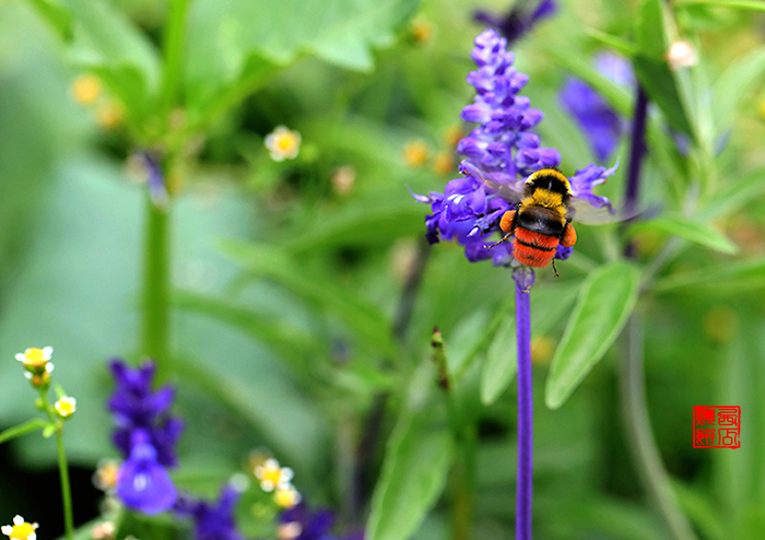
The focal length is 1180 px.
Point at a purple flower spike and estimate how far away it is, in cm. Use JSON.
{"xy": [497, 160], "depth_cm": 18.6}
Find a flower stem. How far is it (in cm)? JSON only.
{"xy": [156, 286], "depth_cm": 26.9}
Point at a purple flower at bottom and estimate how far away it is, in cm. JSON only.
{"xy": [143, 411], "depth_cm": 21.9}
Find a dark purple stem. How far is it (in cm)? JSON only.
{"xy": [635, 160], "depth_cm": 23.4}
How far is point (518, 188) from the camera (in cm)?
18.5
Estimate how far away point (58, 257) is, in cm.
35.7
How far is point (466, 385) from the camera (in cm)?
23.0
